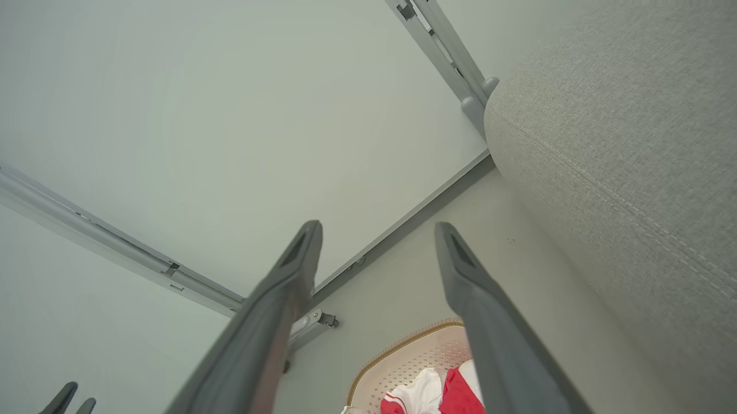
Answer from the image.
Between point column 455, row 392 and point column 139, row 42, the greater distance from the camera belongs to point column 139, row 42.
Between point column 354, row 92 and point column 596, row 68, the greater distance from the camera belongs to point column 354, row 92.
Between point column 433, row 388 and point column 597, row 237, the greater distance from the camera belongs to point column 433, row 388.
